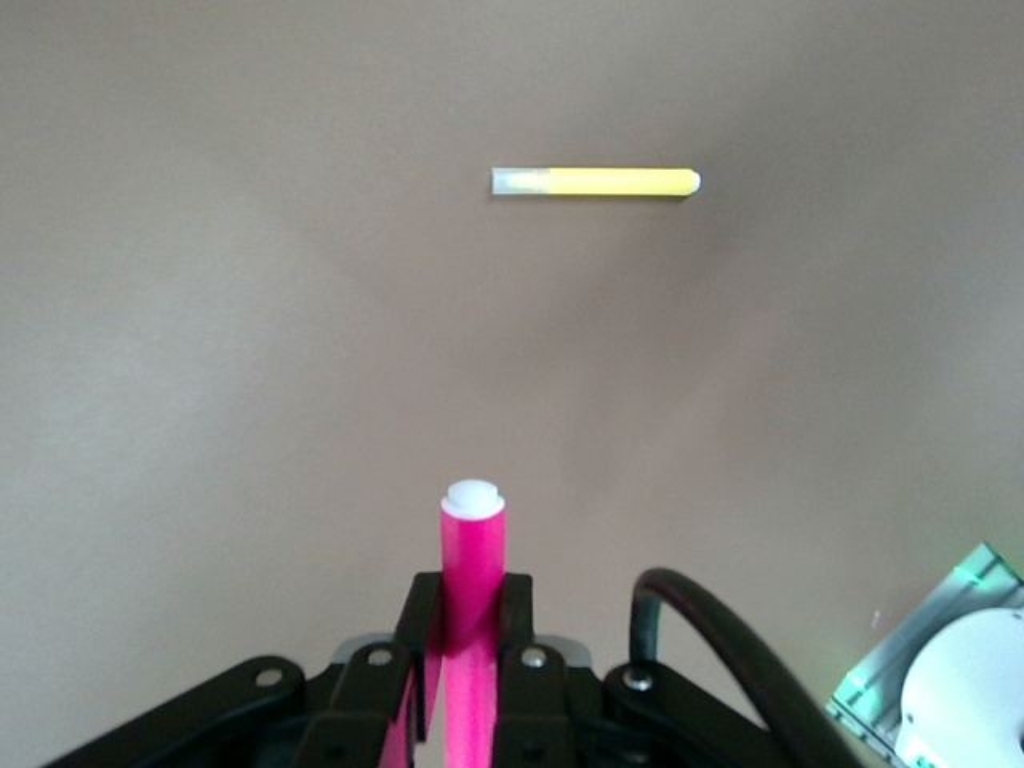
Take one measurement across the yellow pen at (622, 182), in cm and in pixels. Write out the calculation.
True span: about 13.1 cm
Edges: (493, 182), (700, 182)
Span in the image = 700 - 493 = 207 px
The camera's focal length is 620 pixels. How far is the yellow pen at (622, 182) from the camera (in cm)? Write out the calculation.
Distance = focal length * true span / span in the image = 620 * 13.1 / 207 = 39.2 cm
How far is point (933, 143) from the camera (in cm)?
41.9
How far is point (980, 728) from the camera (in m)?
0.468
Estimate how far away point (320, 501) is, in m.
0.413
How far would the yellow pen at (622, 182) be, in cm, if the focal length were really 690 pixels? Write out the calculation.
Distance = focal length * true span / span in the image = 690 * 13.1 / 207 = 43.7 cm
